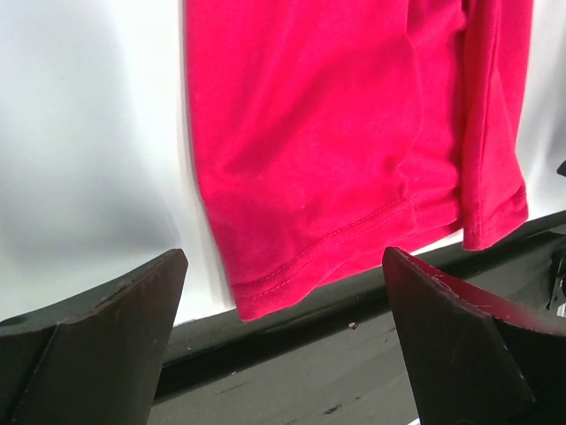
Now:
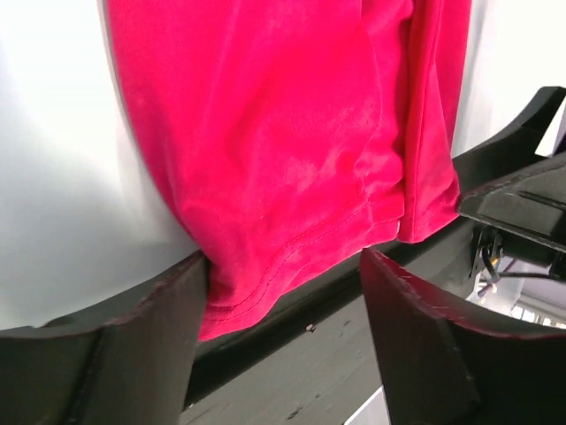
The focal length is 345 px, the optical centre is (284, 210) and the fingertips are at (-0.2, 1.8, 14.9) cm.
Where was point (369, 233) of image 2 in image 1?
[412, 234]
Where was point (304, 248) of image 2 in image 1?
[345, 242]
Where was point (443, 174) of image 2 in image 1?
[510, 180]
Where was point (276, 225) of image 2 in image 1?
[317, 216]
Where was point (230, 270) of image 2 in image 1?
[264, 251]
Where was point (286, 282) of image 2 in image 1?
[325, 272]
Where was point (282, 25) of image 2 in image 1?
[332, 34]
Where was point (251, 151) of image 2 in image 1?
[293, 145]
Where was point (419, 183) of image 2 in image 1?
[483, 188]
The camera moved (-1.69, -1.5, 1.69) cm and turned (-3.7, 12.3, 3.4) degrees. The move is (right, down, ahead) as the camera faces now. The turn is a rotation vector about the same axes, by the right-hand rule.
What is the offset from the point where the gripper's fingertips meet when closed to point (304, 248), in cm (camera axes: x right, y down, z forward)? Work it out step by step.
Same point in image 1: (345, 242)
Lens distortion: small
Corrected for the turn = (345, 242) rotated by (3.7, -12.3, -3.4) degrees = (271, 218)
Disparity in x = 271 - 304 = -33 px
Pixels from centre = 271 - 284 = -13 px
Depth = (focal length * move right - pixels from centre * move ahead) / disparity = (345 * (-1.69) - (-13) * 1.69) / (-33) = (-583.05 - (-21.97)) / (-33) = -561.08 / (-33) = 17.0 cm
Right of the camera = (x - centre x) * depth / focal length = (304 - 284) * 17.0 / 345 = 1.0 cm
Down from the camera = (y - centre y) * depth / focal length = (248 - 210) * 17.0 / 345 = 1.9 cm
Offset = (right, down, depth) - fingertips = (1.0, 1.9, 17.0) - (-0.2, 1.8, 14.9) = (1.2, 0.1, 2.1) cm
Between the fingers? maybe
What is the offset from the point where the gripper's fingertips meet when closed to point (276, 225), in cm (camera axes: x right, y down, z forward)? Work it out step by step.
Same point in image 1: (317, 216)
Lens distortion: small
Corrected for the turn = (317, 216) rotated by (3.7, -12.3, -3.4) degrees = (242, 194)
Disparity in x = 242 - 276 = -34 px
Pixels from centre = 242 - 284 = -42 px
Depth = (focal length * move right - pixels from centre * move ahead) / disparity = (345 * (-1.69) - (-42) * 1.69) / (-34) = (-583.05 - (-70.98)) / (-34) = -512.07 / (-34) = 15.1 cm
Right of the camera = (x - centre x) * depth / focal length = (276 - 284) * 15.1 / 345 = -0.4 cm
Down from the camera = (y - centre y) * depth / focal length = (225 - 210) * 15.1 / 345 = 0.7 cm
Offset = (right, down, depth) - fingertips = (-0.4, 0.7, 15.1) - (-0.2, 1.8, 14.9) = (-0.2, -1.1, 0.2) cm
Between the fingers? maybe
